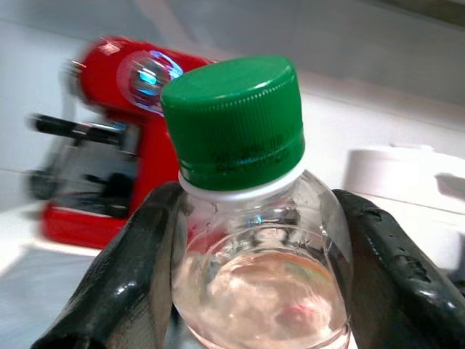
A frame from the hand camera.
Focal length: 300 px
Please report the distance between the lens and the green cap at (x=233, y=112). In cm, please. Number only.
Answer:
5.8
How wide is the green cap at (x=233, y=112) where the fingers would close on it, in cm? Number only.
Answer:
2.9
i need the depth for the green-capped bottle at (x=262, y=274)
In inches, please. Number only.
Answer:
3.5
